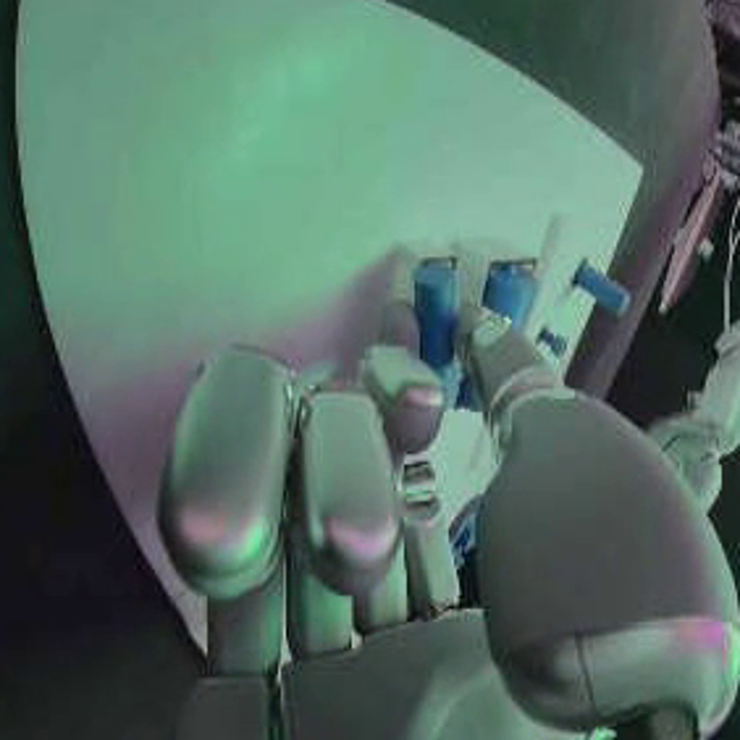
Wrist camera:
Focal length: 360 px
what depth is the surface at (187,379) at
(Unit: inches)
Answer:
4.1 in
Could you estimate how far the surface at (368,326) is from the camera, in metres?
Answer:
0.140 m
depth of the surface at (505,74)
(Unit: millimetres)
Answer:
120 mm
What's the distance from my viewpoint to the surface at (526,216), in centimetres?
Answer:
16.9 cm
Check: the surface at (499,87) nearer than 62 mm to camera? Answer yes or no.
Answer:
no
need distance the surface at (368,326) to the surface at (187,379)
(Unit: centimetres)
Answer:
6.8 cm
